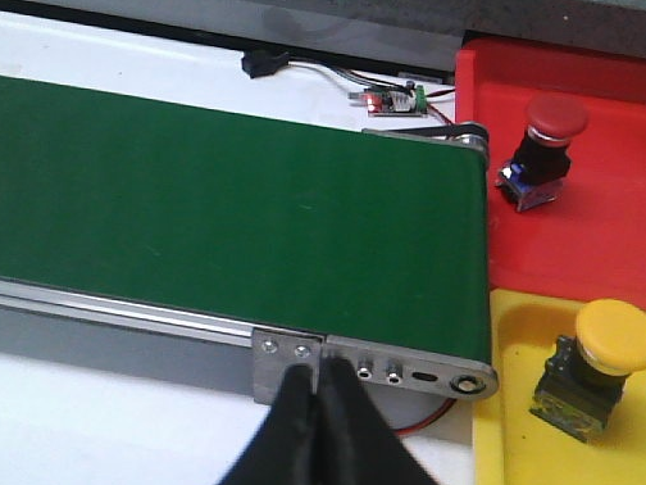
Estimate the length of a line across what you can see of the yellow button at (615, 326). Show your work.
Physical size ≈ 3.5 cm
Edges: (606, 299), (630, 371)
Size in the image = √((630 - 606)² + (371 - 299)²) = 76 px
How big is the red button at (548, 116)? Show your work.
Physical size ≈ 3.6 cm
Edges: (527, 116), (587, 116)
Size in the image = 587 - 527 = 60 px
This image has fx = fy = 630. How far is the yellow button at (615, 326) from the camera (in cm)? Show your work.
Depth = focal length × physical size / size in the image = 630 × 3.5 / 76 = 29.0 cm
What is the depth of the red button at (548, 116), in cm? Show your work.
Depth = focal length × physical size / size in the image = 630 × 3.6 / 60 = 37.8 cm
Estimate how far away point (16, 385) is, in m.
0.338
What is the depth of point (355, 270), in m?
0.315
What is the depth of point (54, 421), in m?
0.326
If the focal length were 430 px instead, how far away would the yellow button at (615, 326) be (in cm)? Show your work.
Depth = focal length × physical size / size in the image = 430 × 3.5 / 76 = 19.8 cm
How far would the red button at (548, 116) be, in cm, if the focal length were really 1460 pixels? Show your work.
Depth = focal length × physical size / size in the image = 1460 × 3.6 / 60 = 87.6 cm
